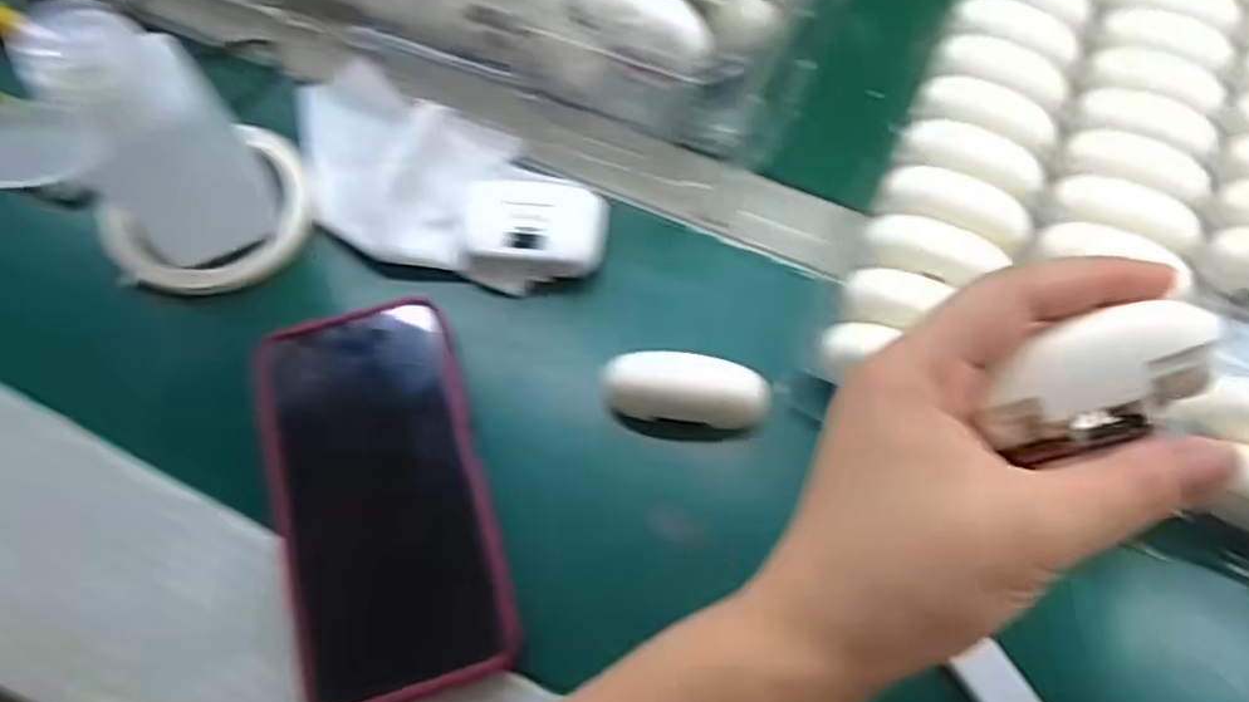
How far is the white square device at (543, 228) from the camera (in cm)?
36.4
